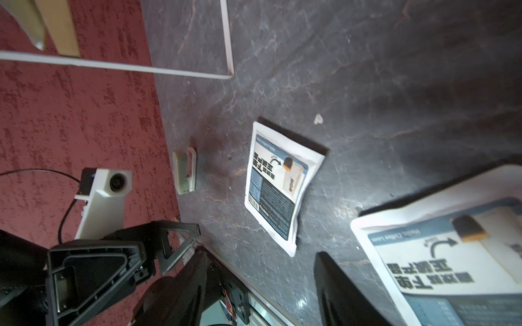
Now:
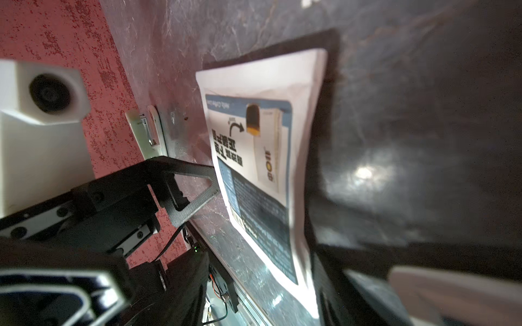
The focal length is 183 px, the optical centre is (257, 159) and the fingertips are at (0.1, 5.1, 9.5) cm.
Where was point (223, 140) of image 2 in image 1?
[263, 162]
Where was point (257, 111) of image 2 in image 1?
[291, 161]
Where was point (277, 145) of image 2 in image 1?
[297, 179]
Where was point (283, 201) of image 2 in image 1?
[294, 201]
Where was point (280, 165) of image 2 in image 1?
[296, 188]
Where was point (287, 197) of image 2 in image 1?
[296, 201]
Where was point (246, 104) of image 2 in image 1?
[286, 155]
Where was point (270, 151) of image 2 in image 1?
[293, 180]
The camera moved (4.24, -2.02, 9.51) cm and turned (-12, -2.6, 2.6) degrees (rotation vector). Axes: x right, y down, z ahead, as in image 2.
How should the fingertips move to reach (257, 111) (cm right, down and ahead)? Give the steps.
Match in image 1: (291, 161)
Lens distortion: small
Without the rotation = (291, 161) rotated by (12, 2.6, -2.6) degrees = (300, 120)
Parallax in x = 300 − 257 = 43 px
Pixels from centre = 300 − 257 = 43 px
Depth = (focal length × move right − pixels from centre × move ahead) / parallax = (183 × 4.24 − 43 × 9.51) / 43 = (775.92 − 408.93) / 43 = 366.99 / 43 = 8.5 cm
Right of the camera = (x − centre x) × depth / focal length = (257 − 257) × 8.5 / 183 = 0.0 cm
Down from the camera = (y − centre y) × depth / focal length = (111 − 159) × 8.5 / 183 = -2.2 cm
From the fingertips = (right, down, depth) − fingertips = (0.0, -2.2, 8.5) − (0.1, 5.1, 9.5) = (-0.1, -7.3, -1.0) cm
Between the fingers? no
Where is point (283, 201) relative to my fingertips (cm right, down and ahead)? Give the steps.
Match in image 1: (294, 201)
Lens distortion: small, but non-square pixels can throw off triangulation
Estimated depth ≈ 8.5 cm
Right of the camera ≈ 1.2 cm
Down from the camera ≈ 1.8 cm
From the fingertips = (right, down, depth) − fingertips = (1.2, 1.8, 8.5) − (0.1, 5.1, 9.5) = (1.1, -3.3, -1.0) cm
Between the fingers? no
